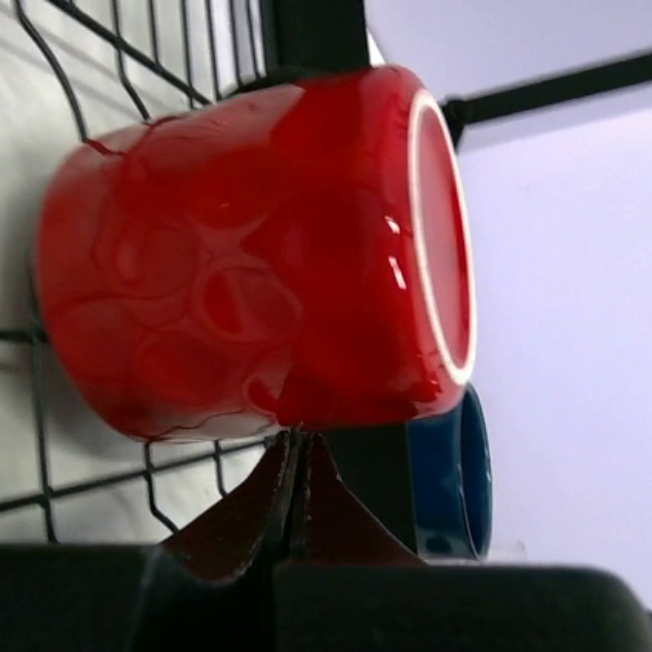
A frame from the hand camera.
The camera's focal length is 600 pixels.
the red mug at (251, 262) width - 0.071 m
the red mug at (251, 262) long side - 0.103 m
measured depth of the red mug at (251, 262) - 0.116 m
